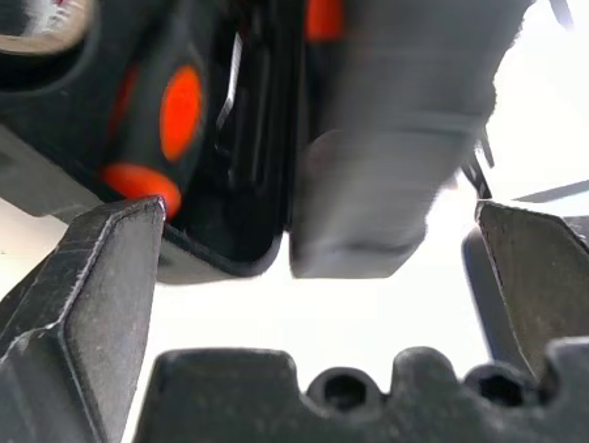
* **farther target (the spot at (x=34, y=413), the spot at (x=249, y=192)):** the spot at (x=249, y=192)
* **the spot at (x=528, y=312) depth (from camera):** 3.4 inches
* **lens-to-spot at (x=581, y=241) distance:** 2.9 inches
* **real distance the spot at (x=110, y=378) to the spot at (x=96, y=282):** 0.5 inches
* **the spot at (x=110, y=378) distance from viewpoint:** 2.8 inches
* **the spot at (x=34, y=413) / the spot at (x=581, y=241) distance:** 2.9 inches
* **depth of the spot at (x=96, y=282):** 2.7 inches
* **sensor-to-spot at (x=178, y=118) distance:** 5.1 inches
